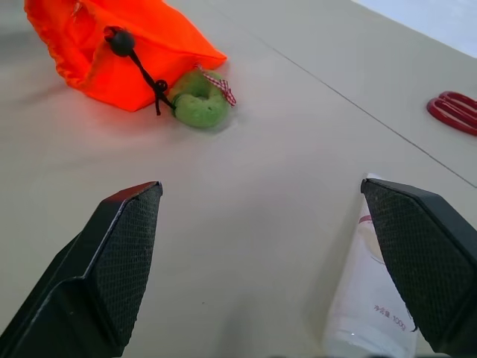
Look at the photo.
How far off is the orange fabric from whoever took this picture? I need it in millimetres.
248
Can you tell whether the fuzzy green charm is broader than 90 millimetres? (Y/N)
N
What's the camera depth reading for the fuzzy green charm? I need it in millimetres.
260
